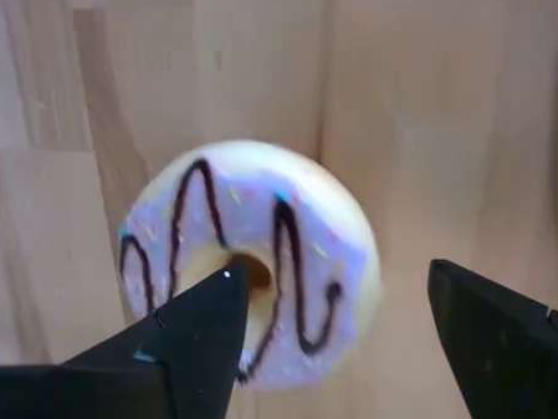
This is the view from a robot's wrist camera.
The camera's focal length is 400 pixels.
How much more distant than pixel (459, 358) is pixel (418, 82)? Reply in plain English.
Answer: I'd say 2.5 cm.
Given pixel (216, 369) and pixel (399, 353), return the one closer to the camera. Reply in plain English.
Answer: Pixel (216, 369).
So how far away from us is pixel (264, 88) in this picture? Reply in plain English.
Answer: It's roughly 12.7 cm from the lens.
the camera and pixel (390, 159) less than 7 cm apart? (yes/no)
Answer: No.
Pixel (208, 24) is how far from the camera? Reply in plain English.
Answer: Its depth is about 12.6 cm.
